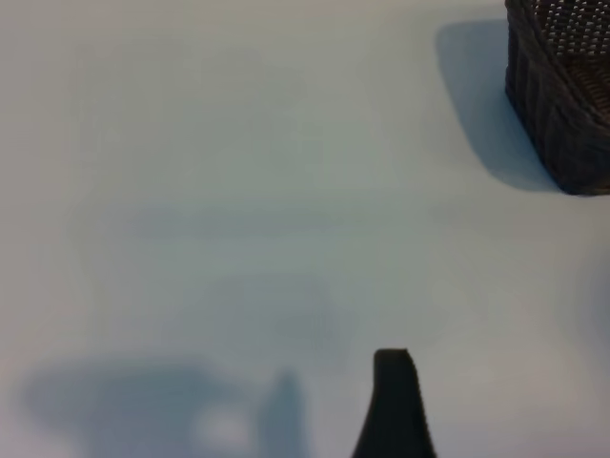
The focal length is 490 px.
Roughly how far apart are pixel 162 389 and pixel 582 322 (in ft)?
0.825

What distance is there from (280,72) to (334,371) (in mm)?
247

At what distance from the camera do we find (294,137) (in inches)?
14.55

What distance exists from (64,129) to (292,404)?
0.830ft

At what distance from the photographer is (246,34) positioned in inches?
16.92

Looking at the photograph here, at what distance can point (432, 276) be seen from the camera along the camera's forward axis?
31.4cm

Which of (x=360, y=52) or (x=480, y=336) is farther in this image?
(x=360, y=52)

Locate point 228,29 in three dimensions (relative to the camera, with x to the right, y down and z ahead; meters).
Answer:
(-0.072, -0.163, 0.432)

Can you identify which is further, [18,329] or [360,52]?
[360,52]

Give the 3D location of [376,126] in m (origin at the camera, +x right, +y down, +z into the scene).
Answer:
(0.050, -0.069, 0.381)

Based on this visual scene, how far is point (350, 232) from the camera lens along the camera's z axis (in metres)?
0.328

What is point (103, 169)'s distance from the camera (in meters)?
0.343

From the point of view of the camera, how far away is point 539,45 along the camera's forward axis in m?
0.312

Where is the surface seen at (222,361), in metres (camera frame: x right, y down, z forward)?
(-0.050, 0.081, 0.277)

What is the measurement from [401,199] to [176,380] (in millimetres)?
186

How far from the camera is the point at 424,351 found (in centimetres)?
28.7

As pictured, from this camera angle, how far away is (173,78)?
39.4cm

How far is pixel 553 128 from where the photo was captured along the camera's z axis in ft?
1.063

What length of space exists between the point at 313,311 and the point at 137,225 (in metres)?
0.127

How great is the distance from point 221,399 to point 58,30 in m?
0.338

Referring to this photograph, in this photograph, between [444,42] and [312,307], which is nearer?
[312,307]
